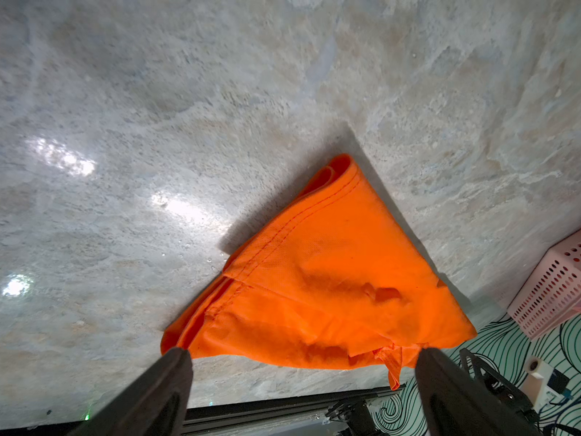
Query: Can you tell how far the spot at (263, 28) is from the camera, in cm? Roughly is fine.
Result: 11 centimetres.
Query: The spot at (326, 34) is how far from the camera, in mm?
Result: About 116 millimetres.
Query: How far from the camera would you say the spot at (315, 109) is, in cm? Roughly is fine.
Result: The depth is 14 centimetres.
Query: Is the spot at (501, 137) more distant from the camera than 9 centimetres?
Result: Yes.
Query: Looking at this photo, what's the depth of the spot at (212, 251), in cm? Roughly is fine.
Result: Maybe 17 centimetres.
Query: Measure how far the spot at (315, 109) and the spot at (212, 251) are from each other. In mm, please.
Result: roughly 107 millimetres
